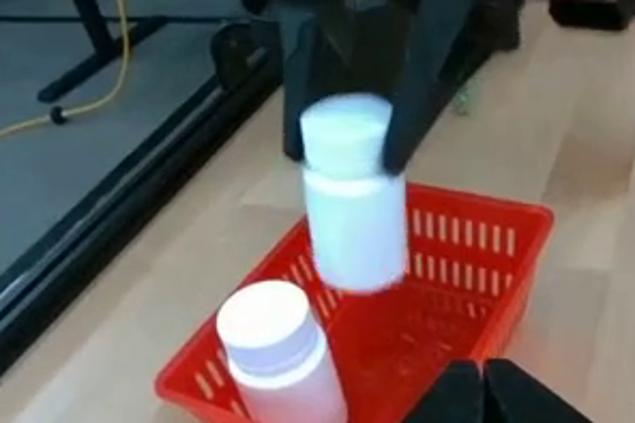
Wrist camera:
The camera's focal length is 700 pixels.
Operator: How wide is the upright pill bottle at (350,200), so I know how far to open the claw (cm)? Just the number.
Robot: 4
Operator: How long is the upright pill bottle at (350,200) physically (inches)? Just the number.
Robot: 3
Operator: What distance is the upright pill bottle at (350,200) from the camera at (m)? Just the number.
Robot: 0.26
